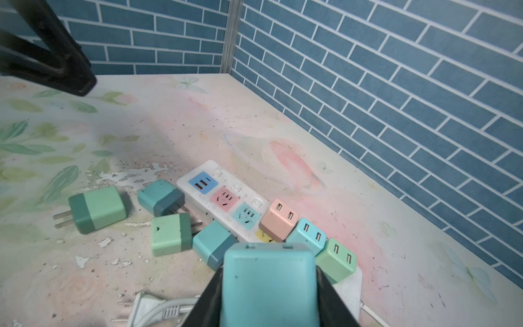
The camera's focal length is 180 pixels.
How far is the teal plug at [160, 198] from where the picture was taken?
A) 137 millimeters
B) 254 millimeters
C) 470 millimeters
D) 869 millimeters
B
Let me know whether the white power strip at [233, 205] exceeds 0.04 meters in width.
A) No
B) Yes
B
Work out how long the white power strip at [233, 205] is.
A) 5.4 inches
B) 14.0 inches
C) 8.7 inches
A
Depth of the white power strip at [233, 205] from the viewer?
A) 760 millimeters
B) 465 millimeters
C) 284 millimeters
C
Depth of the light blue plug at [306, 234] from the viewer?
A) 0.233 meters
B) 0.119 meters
A
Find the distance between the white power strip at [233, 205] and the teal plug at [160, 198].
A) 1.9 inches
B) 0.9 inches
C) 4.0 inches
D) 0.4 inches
C
